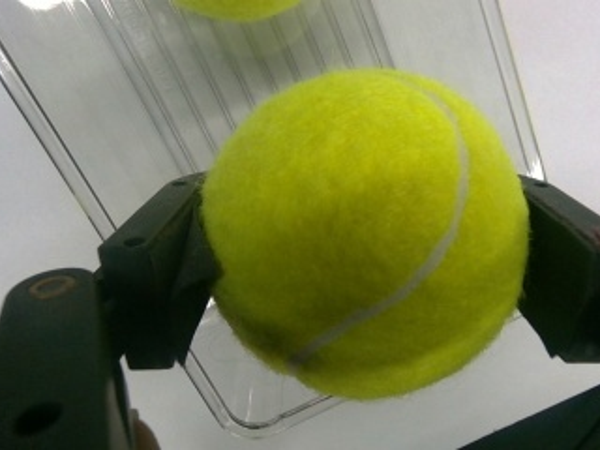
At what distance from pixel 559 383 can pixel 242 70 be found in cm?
21.6

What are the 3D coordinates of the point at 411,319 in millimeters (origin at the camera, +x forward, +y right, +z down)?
(71, 20, 17)

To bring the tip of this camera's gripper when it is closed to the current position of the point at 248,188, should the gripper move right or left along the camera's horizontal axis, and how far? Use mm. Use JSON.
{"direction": "left", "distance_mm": 24}

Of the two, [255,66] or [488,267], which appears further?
[255,66]

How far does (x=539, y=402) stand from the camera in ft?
0.664

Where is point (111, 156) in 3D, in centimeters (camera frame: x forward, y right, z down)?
(15.7, -6.9, -2.5)

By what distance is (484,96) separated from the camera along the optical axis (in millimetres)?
161

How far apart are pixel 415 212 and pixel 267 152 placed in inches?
1.14

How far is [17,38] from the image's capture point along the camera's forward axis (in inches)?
5.74

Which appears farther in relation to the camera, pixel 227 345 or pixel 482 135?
pixel 227 345

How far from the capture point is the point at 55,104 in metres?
0.152

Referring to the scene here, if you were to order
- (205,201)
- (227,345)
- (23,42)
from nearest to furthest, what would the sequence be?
(205,201), (23,42), (227,345)

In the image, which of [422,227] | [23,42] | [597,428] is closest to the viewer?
[422,227]

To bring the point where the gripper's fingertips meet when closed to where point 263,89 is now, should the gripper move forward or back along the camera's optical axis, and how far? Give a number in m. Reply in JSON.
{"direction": "forward", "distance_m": 0.048}

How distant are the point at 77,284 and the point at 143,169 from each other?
0.308 ft

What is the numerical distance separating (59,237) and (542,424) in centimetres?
24.9

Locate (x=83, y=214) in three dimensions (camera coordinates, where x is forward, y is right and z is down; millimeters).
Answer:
(162, -81, -4)

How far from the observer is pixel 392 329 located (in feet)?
0.234

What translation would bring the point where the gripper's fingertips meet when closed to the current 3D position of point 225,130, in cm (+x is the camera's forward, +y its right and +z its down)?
(5.1, -4.2, -3.1)

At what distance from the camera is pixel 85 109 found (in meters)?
0.152

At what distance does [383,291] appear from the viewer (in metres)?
0.069

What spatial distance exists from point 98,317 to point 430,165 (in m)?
0.058

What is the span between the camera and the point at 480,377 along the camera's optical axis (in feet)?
0.641

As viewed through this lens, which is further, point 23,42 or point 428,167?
point 23,42

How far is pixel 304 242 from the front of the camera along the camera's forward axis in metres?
0.071

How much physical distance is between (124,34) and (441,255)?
137mm

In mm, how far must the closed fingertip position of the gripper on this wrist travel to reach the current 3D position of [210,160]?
75
